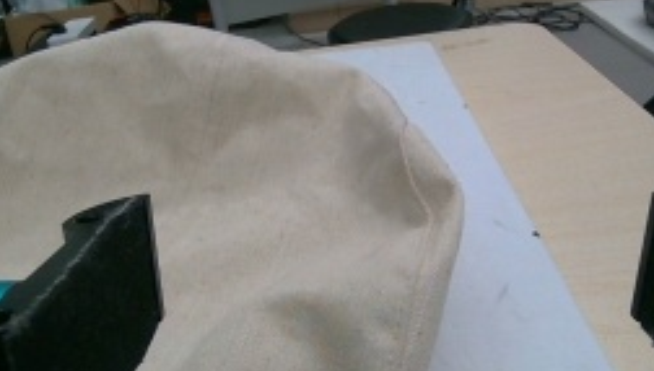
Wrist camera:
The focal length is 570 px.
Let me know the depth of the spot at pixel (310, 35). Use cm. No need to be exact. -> I'd say 269 cm.
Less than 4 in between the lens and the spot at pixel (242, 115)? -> No
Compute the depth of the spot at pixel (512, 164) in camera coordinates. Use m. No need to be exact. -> Around 0.31 m.
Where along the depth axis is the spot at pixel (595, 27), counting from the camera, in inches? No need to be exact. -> 97 in or so.
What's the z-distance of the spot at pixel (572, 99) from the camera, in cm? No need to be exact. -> I'd estimate 37 cm.
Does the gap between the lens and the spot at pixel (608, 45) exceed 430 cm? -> No
